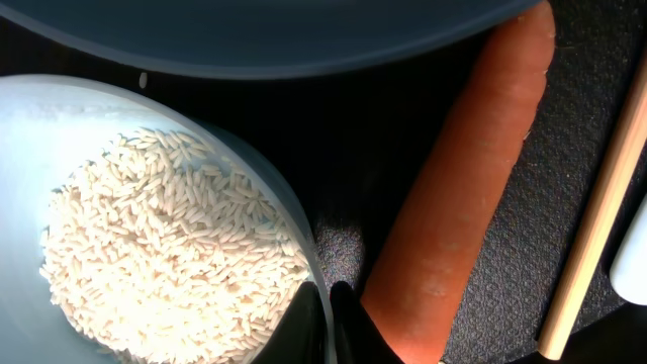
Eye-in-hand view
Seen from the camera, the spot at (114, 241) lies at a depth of 3.8 in.
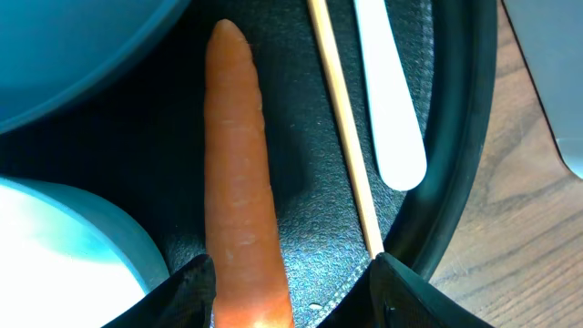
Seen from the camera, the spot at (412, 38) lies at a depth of 5.1 in.
